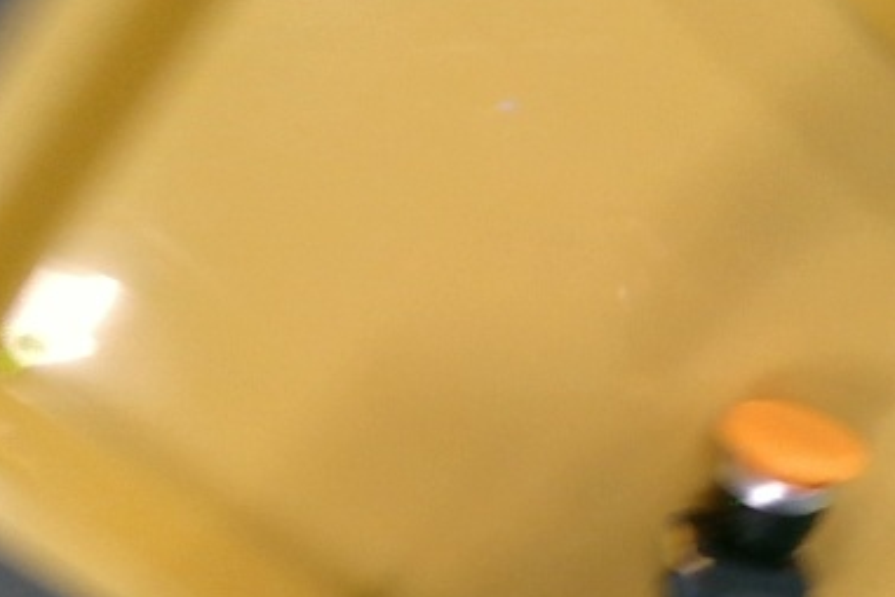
measured depth of the orange-yellow-capped button at pixel (785, 440) - 237 mm.
camera depth of the yellow tray at pixel (315, 292) - 245 mm.
est. length of the orange-yellow-capped button at pixel (785, 440) - 40 mm.
